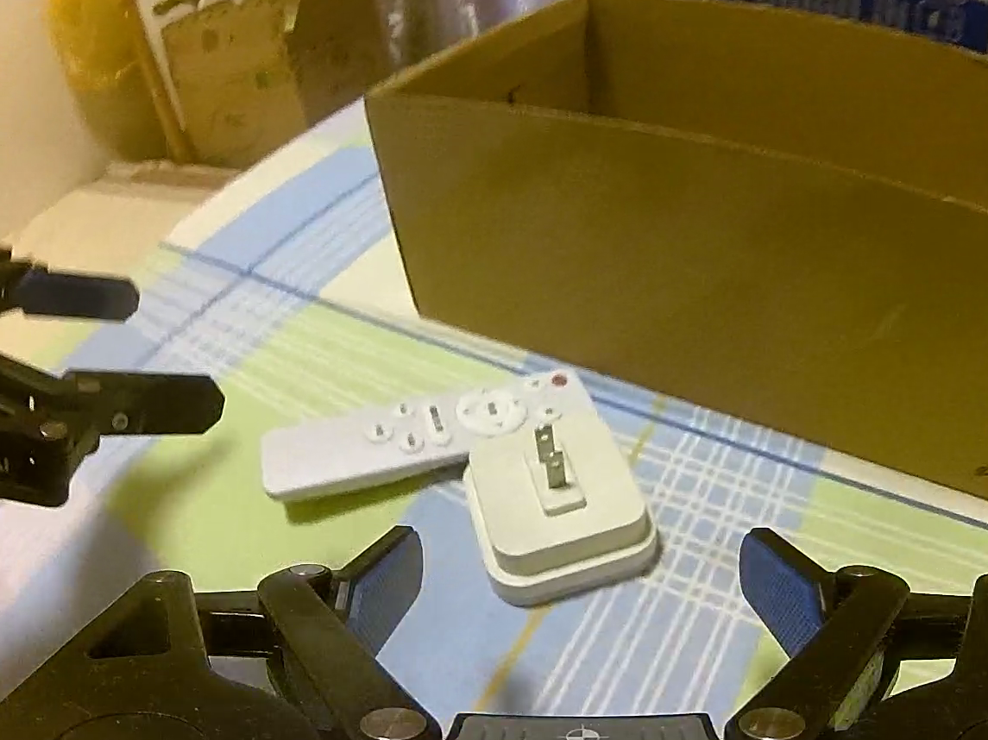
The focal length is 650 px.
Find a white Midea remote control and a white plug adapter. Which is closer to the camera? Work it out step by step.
White Midea remote control: pixel (369, 447), depth ≈ 25.7 cm
White plug adapter: pixel (556, 504), depth ≈ 22.0 cm
Compare the depths: 22.0 < 25.7
Closer: white plug adapter
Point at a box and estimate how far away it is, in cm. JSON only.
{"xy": [877, 244], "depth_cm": 19.0}
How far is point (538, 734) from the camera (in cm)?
5.6
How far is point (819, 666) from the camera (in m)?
0.067
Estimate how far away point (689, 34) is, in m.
0.366
